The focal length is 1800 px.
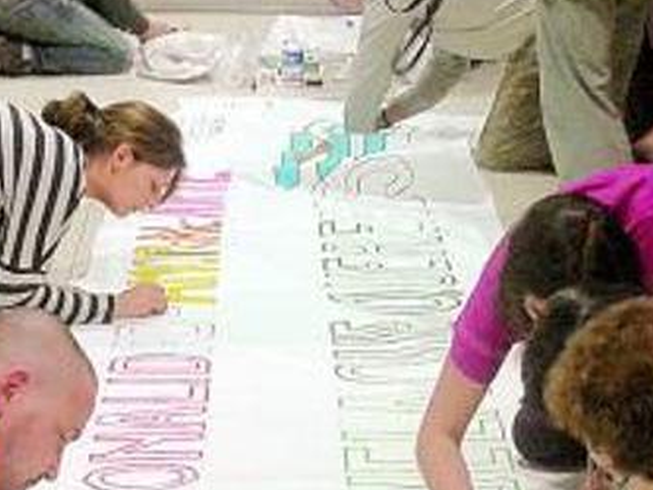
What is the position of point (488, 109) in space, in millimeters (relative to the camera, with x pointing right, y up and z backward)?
(428, 358, -4731)

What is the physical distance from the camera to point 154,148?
304 cm

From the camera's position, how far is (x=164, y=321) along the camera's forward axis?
3133 millimetres

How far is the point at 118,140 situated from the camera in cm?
304

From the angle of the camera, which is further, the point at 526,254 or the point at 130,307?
the point at 130,307

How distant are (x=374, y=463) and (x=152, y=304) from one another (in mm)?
717

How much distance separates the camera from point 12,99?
4888mm

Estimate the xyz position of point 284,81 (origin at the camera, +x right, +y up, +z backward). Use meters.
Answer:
(-0.12, 0.45, -4.99)

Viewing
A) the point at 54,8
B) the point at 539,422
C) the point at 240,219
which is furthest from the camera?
the point at 54,8

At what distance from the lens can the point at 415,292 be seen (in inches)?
130

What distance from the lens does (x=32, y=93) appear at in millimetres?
4973

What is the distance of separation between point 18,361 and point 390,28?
2.62m

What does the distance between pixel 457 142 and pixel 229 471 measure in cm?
197

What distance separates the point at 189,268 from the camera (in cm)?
343

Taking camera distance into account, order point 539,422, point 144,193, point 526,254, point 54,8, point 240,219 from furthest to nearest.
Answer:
point 54,8
point 240,219
point 144,193
point 539,422
point 526,254

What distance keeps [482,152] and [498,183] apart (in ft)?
0.55

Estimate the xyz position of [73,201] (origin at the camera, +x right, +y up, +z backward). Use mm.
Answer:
(-429, 74, -3065)

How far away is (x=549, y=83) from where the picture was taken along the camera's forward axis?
3.41 meters

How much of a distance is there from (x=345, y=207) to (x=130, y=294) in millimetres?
806

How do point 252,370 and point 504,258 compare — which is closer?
point 504,258

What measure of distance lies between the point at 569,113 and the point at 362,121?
1.04 meters

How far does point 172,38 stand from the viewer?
5274mm

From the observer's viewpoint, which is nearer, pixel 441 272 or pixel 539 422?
pixel 539 422
